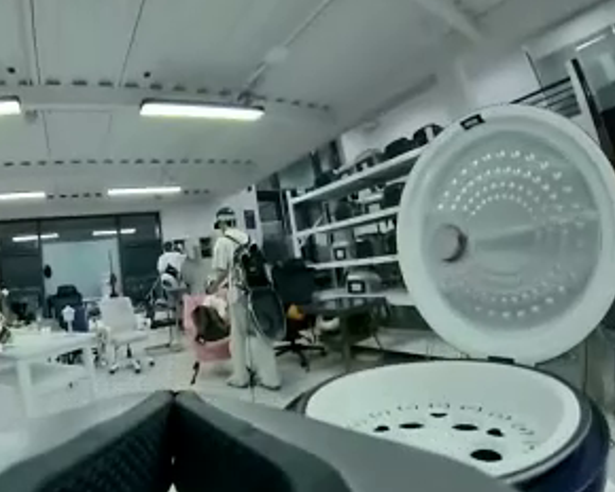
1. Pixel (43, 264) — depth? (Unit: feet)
Approx. 12.0 feet
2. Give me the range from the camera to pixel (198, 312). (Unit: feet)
Approx. 10.1 feet
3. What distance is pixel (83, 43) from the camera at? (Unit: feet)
Approx. 5.5 feet
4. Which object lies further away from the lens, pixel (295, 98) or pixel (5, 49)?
Pixel (295, 98)
